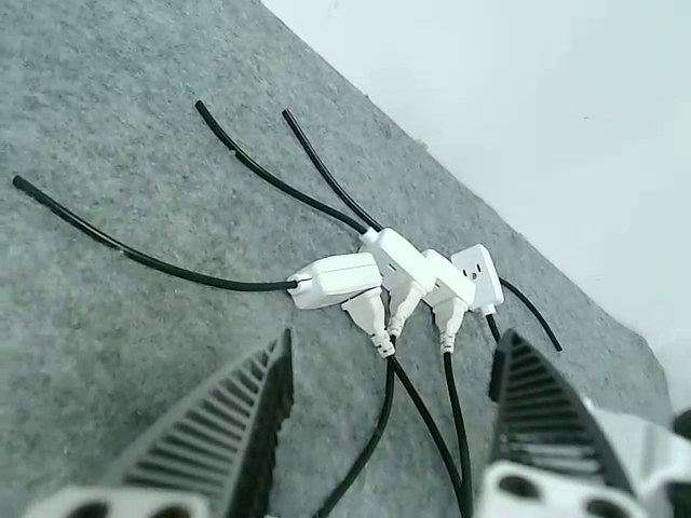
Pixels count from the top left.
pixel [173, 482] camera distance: 75 millimetres
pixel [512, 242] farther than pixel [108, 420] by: 372 millimetres
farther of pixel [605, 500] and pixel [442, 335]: pixel [442, 335]
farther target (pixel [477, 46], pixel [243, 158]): pixel [477, 46]
